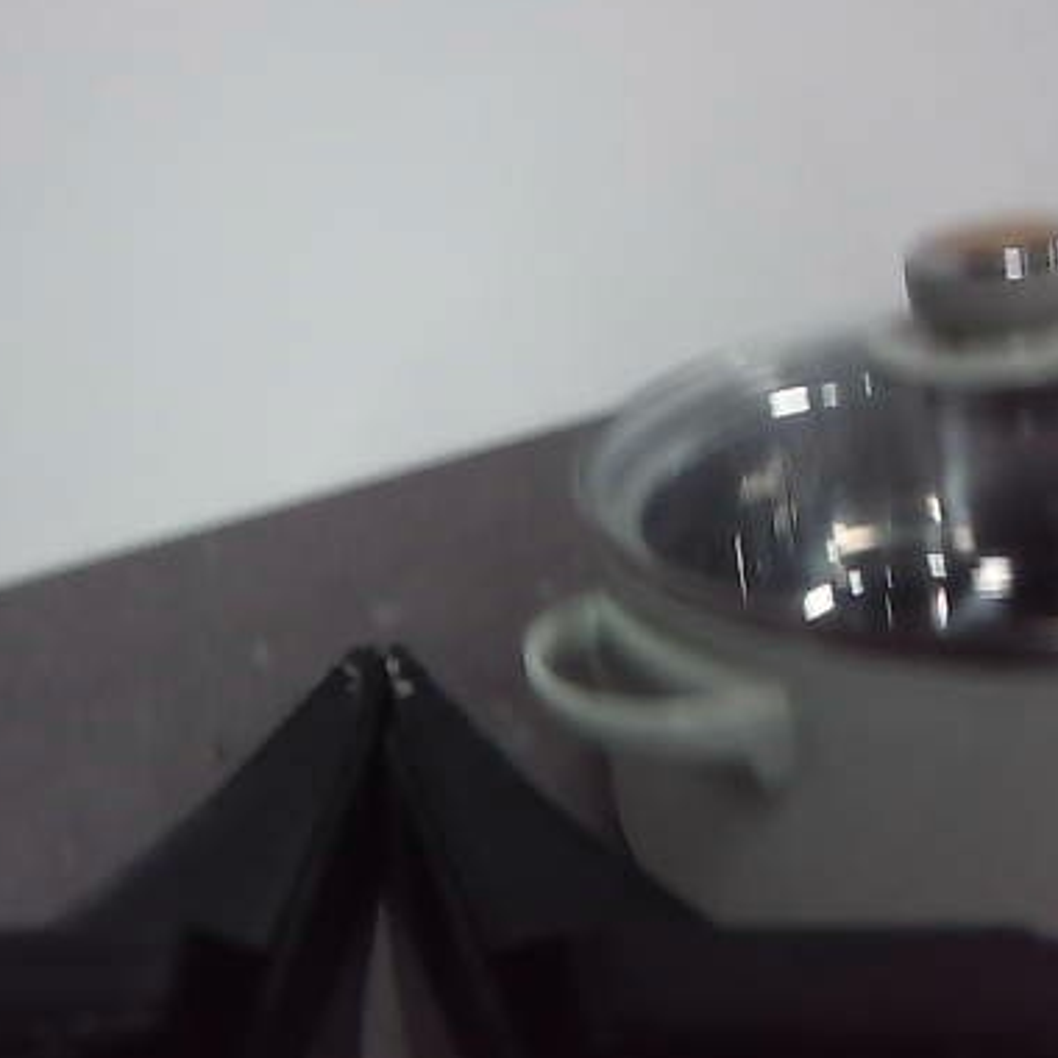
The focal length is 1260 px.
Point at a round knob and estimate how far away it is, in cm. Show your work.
Pixel: (1009, 277)
Opposite edges: (994, 221), (1016, 332)
Size in pixels = sqrt((1016 - 994)^2 + (332 - 221)^2) = 113 px
True size ≈ 3.1 cm
Distance = focal length * true size / size in pixels = 1260 * 3.1 / 113 = 34.6 cm
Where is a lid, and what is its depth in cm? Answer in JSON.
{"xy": [928, 530], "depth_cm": 40.5}
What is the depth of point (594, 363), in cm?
86.5
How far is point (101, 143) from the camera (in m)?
0.74
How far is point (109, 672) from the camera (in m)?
0.65
